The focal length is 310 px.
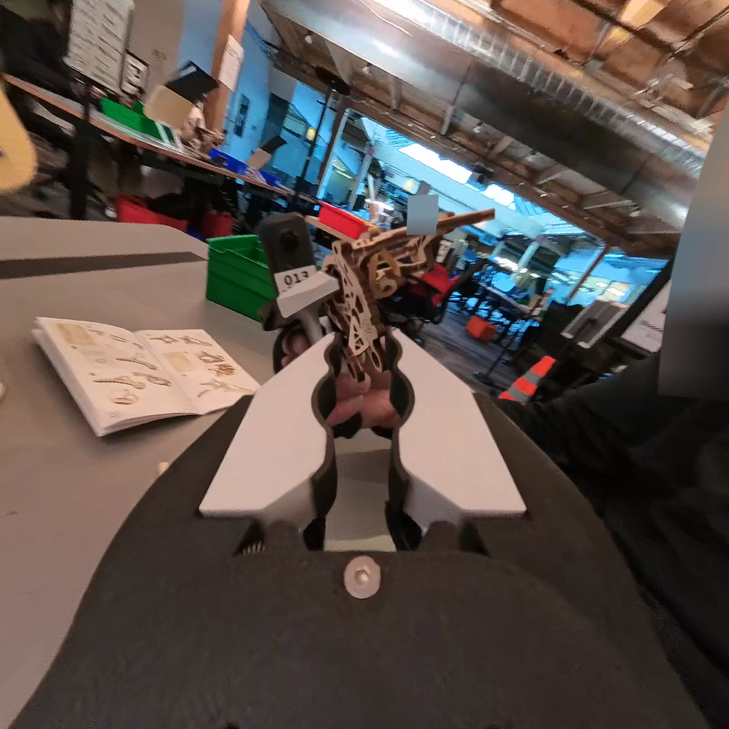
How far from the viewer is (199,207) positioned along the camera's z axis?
305.0cm

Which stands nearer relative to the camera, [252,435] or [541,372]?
[252,435]

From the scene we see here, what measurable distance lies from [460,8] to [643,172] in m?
2.63

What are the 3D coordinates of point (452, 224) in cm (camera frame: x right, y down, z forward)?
(3.5, -5.5, 12.1)

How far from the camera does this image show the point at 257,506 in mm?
63

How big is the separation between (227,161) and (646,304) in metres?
3.40

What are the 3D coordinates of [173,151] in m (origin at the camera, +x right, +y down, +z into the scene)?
(-1.283, -1.433, 2.056)

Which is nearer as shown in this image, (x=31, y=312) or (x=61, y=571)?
(x=61, y=571)

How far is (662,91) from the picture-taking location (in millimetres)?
3001

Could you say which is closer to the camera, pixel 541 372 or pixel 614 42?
pixel 541 372

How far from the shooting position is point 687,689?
0.625 ft

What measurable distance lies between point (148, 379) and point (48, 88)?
327.5cm

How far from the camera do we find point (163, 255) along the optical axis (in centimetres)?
62.8

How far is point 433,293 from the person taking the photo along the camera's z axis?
254.0cm

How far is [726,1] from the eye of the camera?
2402mm

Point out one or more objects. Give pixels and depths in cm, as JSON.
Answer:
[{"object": "wooden model", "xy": [366, 284], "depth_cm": 13.2}, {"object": "open instruction booklet", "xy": [145, 374], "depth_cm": 31.5}, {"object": "grey table", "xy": [79, 493], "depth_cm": 21.4}]

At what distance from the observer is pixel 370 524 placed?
0.29 meters
